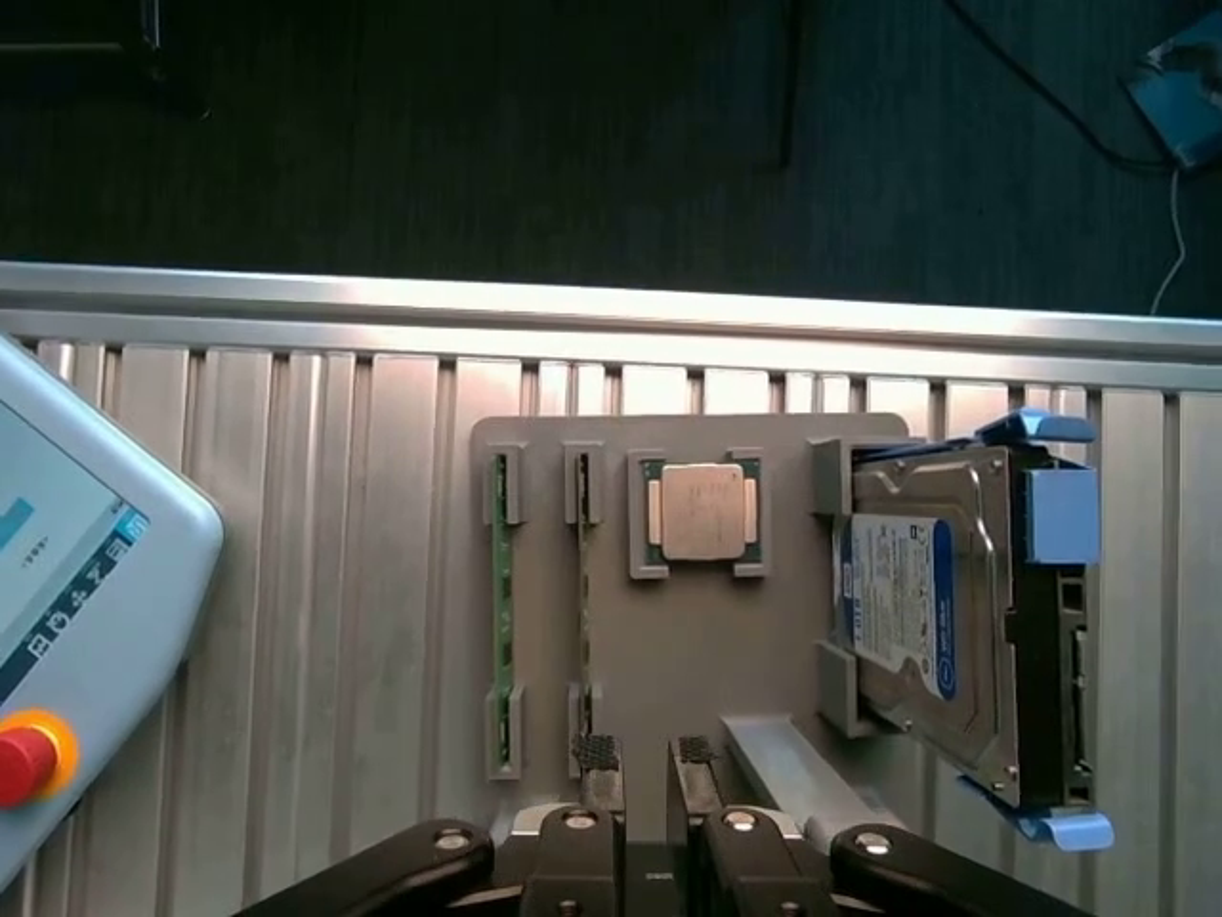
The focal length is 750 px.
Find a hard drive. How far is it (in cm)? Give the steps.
Pixel: (961, 562)
Endpoints: (960, 771), (968, 446)
Size in pixels = sqrt((968 - 960)**2 + (771 - 446)**2) = 325 px
Physical size ~ 10.2 cm
Depth = focal length * physical size / size in pixels = 750 * 10.2 / 325 = 23.5 cm
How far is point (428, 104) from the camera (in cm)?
121.5
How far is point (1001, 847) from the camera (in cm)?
36.1
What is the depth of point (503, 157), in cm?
121.5
